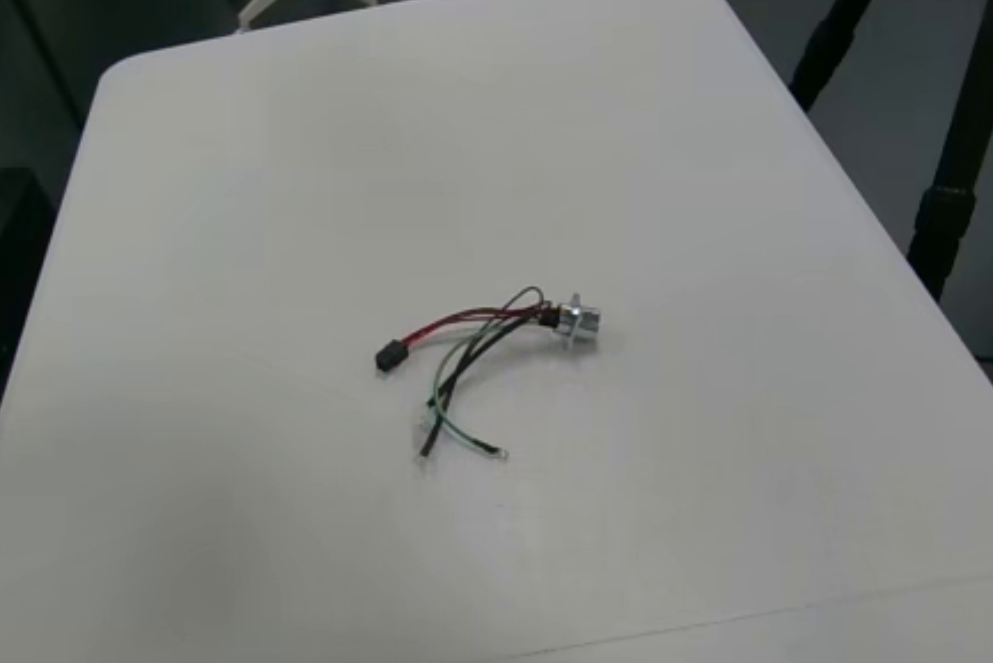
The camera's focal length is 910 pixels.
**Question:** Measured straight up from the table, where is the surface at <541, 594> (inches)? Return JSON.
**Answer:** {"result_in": 0.0}

